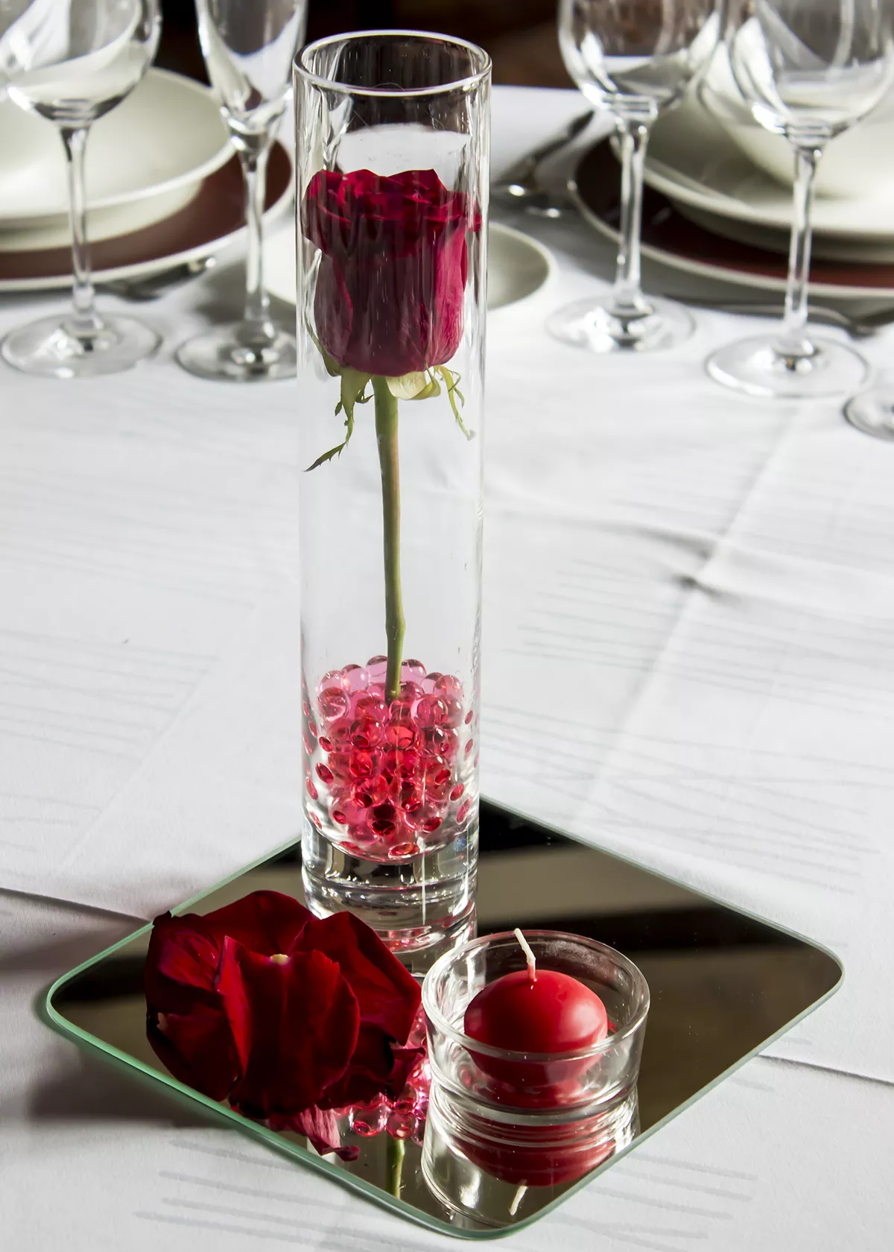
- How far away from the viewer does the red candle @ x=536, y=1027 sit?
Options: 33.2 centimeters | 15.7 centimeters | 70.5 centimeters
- 70.5 centimeters
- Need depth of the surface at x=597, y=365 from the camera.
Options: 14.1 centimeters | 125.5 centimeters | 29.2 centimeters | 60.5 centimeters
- 125.5 centimeters
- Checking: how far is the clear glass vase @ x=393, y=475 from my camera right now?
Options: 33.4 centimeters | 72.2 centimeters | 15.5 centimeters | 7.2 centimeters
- 72.2 centimeters
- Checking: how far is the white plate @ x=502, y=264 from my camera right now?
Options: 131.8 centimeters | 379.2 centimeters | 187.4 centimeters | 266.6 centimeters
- 131.8 centimeters
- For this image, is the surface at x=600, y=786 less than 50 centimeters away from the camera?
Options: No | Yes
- No
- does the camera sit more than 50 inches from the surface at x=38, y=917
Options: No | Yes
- No
